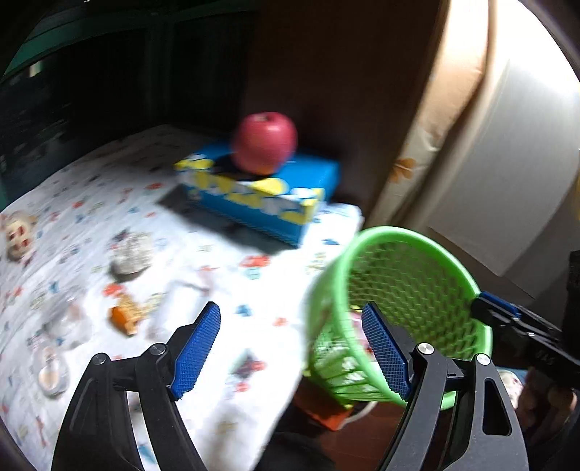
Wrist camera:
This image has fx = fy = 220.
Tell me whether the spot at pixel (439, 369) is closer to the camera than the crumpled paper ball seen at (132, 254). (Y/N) Y
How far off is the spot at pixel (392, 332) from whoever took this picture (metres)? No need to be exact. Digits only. 0.08
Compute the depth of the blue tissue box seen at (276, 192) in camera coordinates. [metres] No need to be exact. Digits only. 0.27
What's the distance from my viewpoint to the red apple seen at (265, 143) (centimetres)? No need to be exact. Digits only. 25
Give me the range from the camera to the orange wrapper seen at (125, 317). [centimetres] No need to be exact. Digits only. 20
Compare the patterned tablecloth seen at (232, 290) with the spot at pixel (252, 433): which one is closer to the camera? spot at pixel (252, 433)
